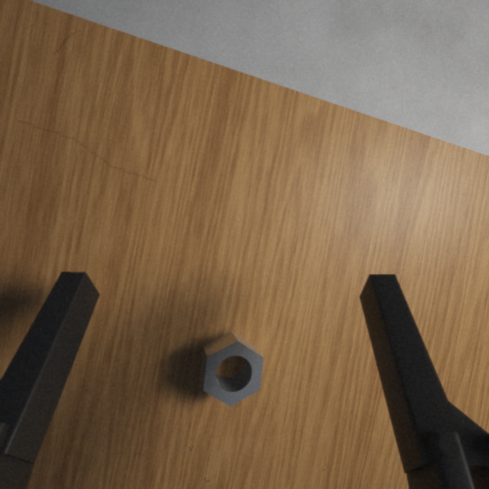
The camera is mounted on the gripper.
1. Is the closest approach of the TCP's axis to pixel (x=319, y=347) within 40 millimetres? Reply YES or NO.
NO
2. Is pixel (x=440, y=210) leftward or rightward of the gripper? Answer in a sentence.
The side of the gripper that pixel (x=440, y=210) is on is the right.
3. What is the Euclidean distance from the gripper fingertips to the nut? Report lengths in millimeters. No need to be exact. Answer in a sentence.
The separation between the fingertips and the nut measures 58 millimetres.
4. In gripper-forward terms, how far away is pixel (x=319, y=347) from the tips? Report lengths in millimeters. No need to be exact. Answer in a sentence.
Measured along the approach axis, the fingertips are short of pixel (x=319, y=347) by 5 millimetres.
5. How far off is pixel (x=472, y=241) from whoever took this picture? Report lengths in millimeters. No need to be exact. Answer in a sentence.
The camera sees pixel (x=472, y=241) at a depth of 188 millimetres.
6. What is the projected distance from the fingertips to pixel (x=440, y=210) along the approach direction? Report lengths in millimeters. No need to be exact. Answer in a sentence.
The forward distance from the fingertips along the tool axis to pixel (x=440, y=210) is 70 millimetres.
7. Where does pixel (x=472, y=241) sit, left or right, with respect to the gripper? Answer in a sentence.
To center on pixel (x=472, y=241), the arm must translate right.
